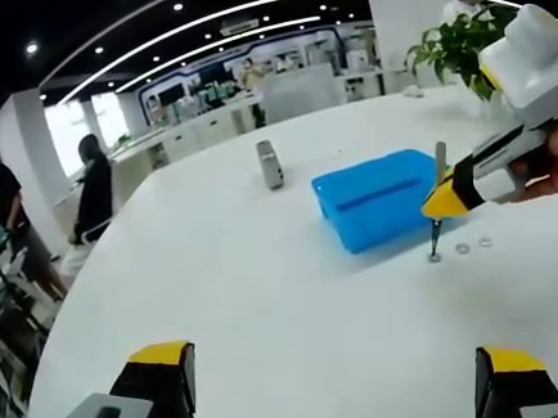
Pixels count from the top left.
- Is the spot at pixel <297, 50> set back farther from the camera than the spot at pixel <471, 272>? Answer yes or no.
- Yes.
- Let me know the depth of the spot at pixel <535, 117>. Measure in centimeters. Spell it out.
- Eleven centimetres.
- How far is the spot at pixel <139, 103> away from the spot at pixel <196, 118>? Measure in centimeters. Spell it out.
- Three hundred fifty-seven centimetres.
- Depth to the spot at pixel <139, 103>, please. Measure in centimeters. Spell it out.
- Five hundred five centimetres.
- How far off is the spot at pixel <414, 246> from whoever took this picture? Measure in centimeters. Spell it out.
- Twenty-eight centimetres.
- How far do you reckon the spot at pixel <495, 218> is from the spot at pixel <297, 50>? Measure in centimeters. Spell it out.
- Five hundred thirty-two centimetres.
- Please tell me whether the spot at pixel <495, 218> or the spot at pixel <196, 118> is farther from the camera.
- The spot at pixel <196, 118>.
